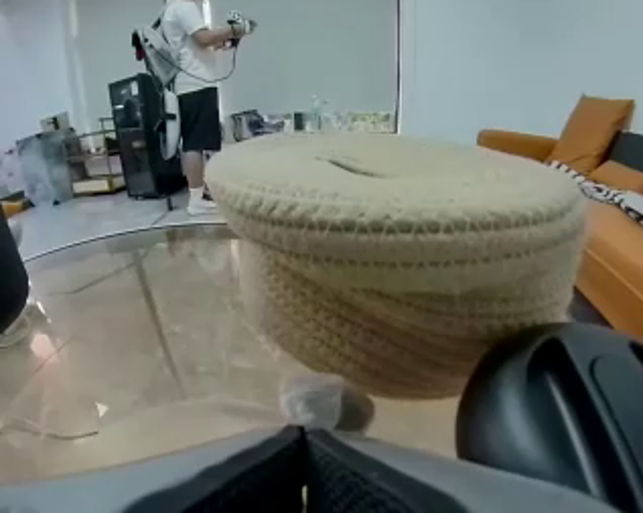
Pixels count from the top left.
Report the depth value at the spot at (76, 256). Report lengths in centimetres. Roughly is fine. Answer in JSON. Answer: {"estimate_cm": 32}
Report the depth value at the spot at (435, 15). Report lengths in centimetres. Roughly is fine. Answer in JSON. Answer: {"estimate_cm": 211}
Report the depth value at the spot at (45, 193). Report lengths in centimetres. Roughly is fine. Answer in JSON. Answer: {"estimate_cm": 270}
